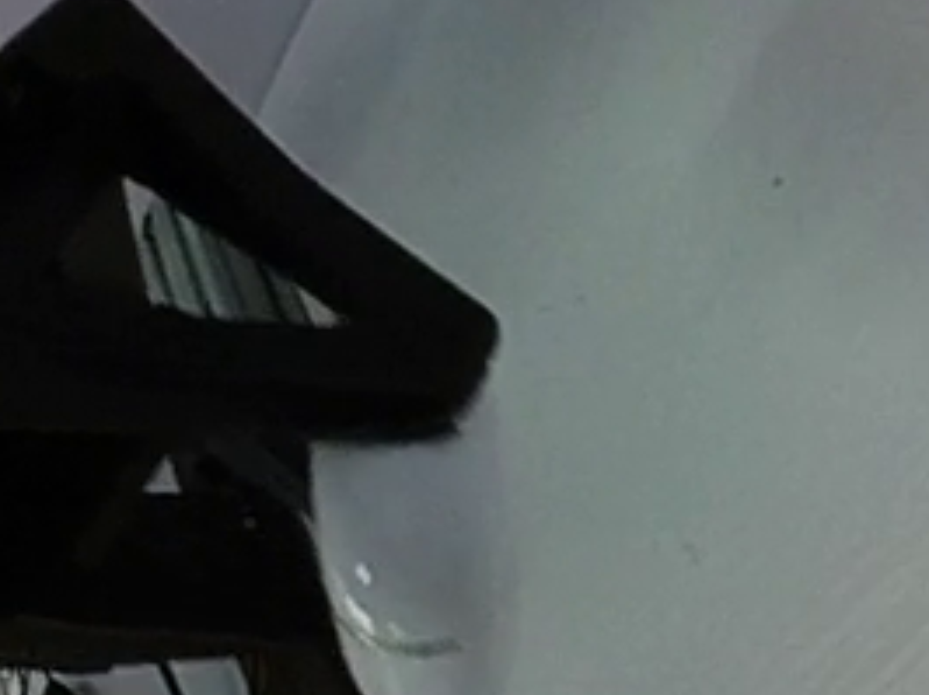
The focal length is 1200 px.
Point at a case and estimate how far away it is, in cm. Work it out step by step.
Location: (410, 557)
Endpoints: (320, 564), (509, 557)
Size in the image = sqrt((509 - 320)^2 + (564 - 557)^2) = 189 px
True size: about 2.1 cm
Distance = focal length * true size / size in the image = 1200 * 2.1 / 189 = 13.3 cm
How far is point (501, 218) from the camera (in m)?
0.412
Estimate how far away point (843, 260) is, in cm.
30.2
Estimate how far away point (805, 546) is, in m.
0.300
